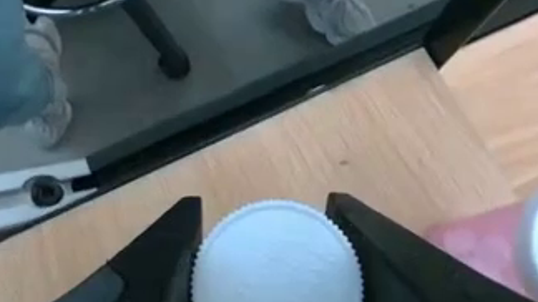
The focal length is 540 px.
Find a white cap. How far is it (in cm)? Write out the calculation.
Pixel: (278, 271)
Edge pixels: (191, 288), (361, 288)
Size in the image = 361 - 191 = 170 px
Real size ≈ 2.6 cm
Distance = focal length × real size / size in the image = 540 × 2.6 / 170 = 8.3 cm
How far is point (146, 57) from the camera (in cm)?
101.0
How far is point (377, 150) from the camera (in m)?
0.150
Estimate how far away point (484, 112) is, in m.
0.198
